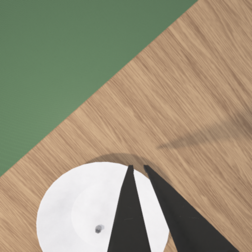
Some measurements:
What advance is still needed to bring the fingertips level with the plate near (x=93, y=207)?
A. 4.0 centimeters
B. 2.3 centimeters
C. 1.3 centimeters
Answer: A.
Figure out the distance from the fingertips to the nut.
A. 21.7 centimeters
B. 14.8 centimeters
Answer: B.
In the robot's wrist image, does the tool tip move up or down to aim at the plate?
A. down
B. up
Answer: A.
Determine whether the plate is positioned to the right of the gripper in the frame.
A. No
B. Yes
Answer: A.
